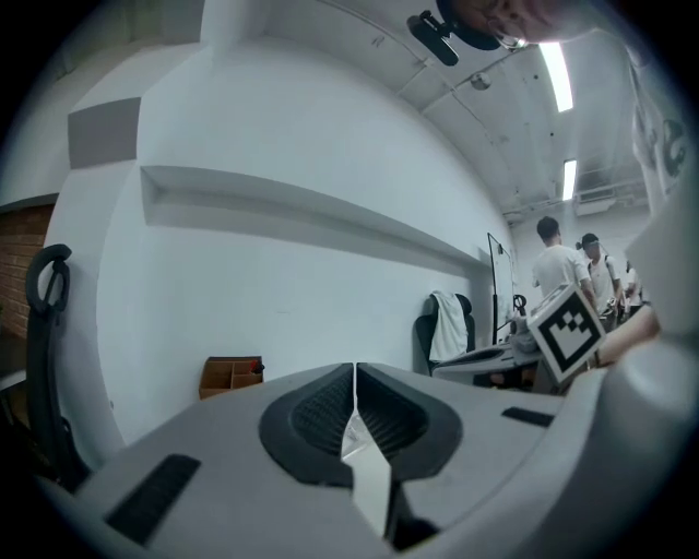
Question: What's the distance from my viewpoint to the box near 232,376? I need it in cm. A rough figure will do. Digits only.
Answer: 40

